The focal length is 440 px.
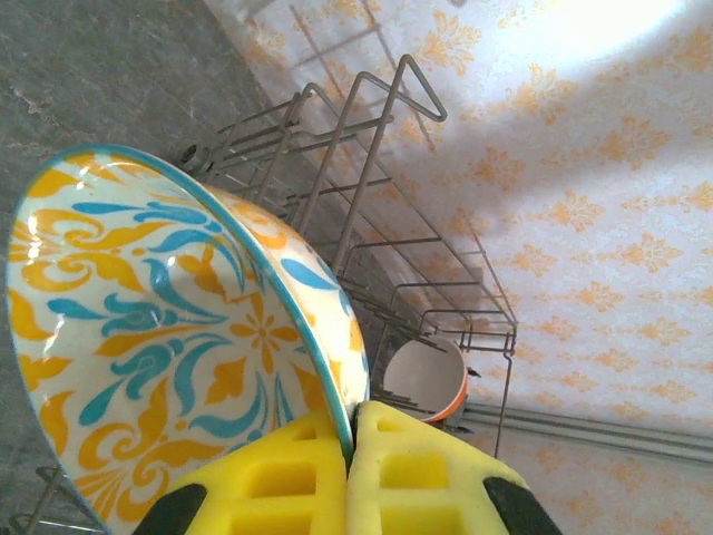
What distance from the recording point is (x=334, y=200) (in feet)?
1.959

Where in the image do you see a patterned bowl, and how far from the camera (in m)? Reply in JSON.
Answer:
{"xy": [156, 323], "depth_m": 0.153}

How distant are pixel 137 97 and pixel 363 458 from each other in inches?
16.52

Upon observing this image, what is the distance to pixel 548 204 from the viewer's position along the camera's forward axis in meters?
0.477

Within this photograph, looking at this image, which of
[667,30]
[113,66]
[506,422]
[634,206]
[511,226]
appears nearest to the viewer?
[667,30]

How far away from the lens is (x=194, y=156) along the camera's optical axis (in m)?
0.407

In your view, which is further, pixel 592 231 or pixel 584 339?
pixel 584 339

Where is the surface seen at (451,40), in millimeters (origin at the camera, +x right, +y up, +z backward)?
(90, 204, -389)

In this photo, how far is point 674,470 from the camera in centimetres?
68.6

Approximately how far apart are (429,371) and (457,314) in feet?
0.504

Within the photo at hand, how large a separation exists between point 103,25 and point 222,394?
0.375 meters

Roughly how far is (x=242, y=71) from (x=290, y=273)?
1.534 ft

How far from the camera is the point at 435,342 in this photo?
0.583m

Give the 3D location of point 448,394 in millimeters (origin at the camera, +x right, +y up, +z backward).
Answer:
(118, -152, -530)

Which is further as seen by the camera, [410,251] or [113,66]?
[410,251]

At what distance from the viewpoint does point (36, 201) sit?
0.414ft

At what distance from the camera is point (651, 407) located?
26.74 inches

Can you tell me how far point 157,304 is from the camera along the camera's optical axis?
0.499 feet
